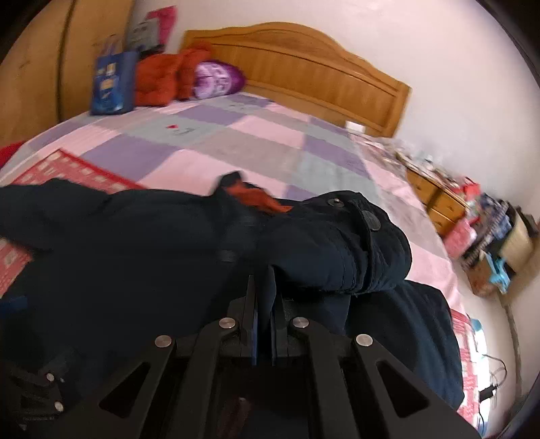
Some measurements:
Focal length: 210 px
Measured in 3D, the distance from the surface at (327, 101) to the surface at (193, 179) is 143.6 centimetres.
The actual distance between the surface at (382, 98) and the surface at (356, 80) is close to 25.7 centimetres.
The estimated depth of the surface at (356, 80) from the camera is 120.4 centimetres.
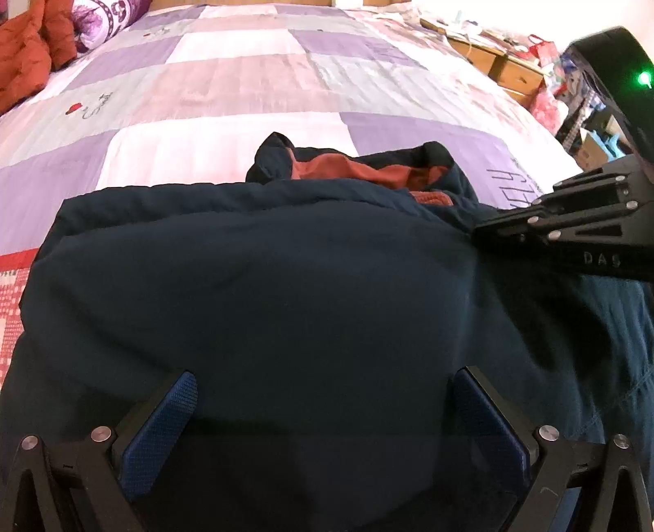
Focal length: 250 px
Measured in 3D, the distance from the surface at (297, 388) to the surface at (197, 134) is 25.8 centimetres.
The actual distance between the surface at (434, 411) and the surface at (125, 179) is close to 29.3 centimetres.
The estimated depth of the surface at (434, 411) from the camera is 9.3 centimetres.
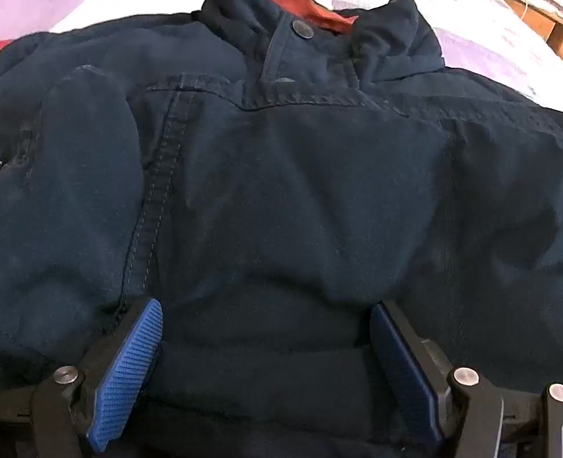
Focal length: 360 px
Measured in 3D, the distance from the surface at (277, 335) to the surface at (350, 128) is 8.3 centimetres.
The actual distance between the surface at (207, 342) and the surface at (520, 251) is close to 12.5 centimetres.
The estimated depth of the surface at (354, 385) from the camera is 10.1 centimetres.
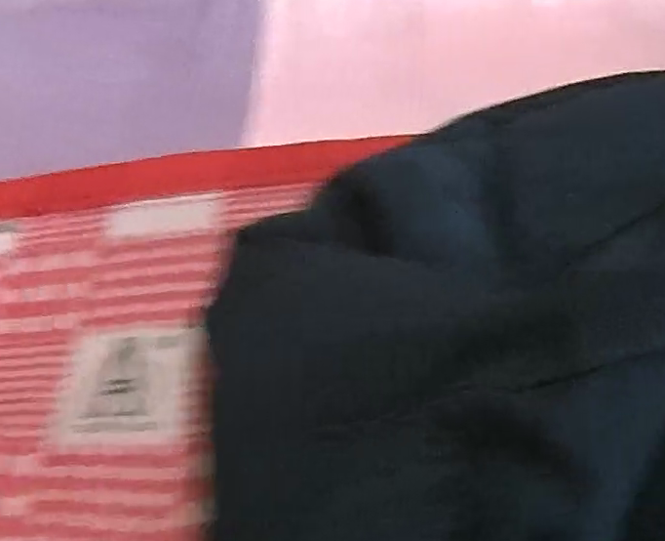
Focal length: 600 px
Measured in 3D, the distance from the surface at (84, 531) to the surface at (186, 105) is 13.3 centimetres.
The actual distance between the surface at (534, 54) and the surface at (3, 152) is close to 18.3 centimetres.
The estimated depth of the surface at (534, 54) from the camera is 19.6 centimetres.
